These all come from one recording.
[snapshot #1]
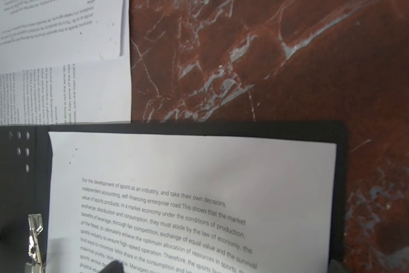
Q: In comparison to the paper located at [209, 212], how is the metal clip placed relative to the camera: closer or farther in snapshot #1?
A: Farther
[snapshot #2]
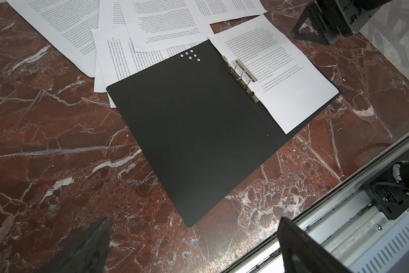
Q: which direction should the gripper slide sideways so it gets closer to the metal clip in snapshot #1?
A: Left
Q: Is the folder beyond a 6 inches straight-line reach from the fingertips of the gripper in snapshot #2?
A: Yes
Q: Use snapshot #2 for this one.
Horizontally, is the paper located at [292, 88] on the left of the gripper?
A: No
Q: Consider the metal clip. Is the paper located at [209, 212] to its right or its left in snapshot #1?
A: Right
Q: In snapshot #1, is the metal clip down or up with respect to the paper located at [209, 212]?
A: Down
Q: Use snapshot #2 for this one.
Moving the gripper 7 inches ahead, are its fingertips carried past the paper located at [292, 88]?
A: No
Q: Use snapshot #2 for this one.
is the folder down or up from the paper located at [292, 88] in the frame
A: Down
